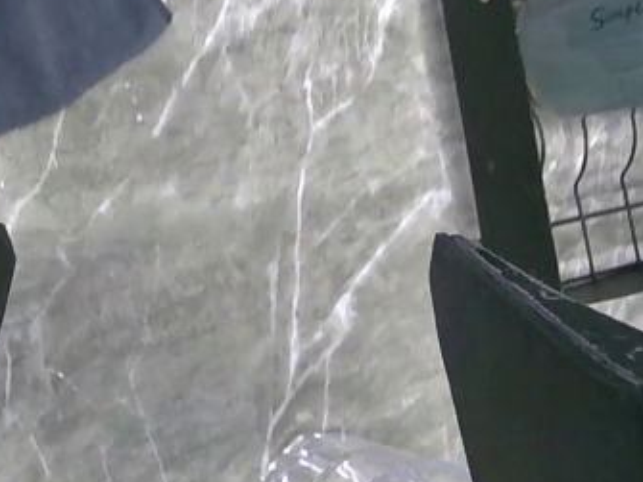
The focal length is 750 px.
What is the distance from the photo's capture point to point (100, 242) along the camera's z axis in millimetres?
335

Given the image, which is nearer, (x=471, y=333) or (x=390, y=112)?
(x=471, y=333)

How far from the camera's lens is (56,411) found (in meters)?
0.327

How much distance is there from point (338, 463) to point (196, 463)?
0.074 metres

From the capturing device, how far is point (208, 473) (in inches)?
14.15

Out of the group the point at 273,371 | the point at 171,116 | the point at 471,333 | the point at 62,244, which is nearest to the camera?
the point at 471,333

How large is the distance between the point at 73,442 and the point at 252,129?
166mm

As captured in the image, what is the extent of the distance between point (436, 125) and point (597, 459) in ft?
1.138

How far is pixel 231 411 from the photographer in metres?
0.365

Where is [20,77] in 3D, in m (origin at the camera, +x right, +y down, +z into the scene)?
(-0.132, -0.071, 0.313)

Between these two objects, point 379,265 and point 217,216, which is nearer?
point 217,216

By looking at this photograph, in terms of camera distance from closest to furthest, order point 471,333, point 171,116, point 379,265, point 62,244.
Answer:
1. point 471,333
2. point 62,244
3. point 171,116
4. point 379,265

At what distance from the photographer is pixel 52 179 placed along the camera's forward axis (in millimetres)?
325

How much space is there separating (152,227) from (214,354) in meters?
0.067

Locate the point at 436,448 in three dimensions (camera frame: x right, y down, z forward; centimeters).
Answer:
(5.9, 10.8, 41.7)

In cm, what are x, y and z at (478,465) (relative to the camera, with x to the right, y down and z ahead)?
(2.5, 3.5, 12.7)

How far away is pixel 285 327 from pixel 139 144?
11.4 cm

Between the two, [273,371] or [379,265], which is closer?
[273,371]

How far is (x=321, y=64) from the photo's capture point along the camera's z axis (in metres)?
0.386

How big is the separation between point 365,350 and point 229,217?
0.100m

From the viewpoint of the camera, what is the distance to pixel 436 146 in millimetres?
418

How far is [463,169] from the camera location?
42.6 cm

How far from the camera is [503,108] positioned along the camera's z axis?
36.7 cm
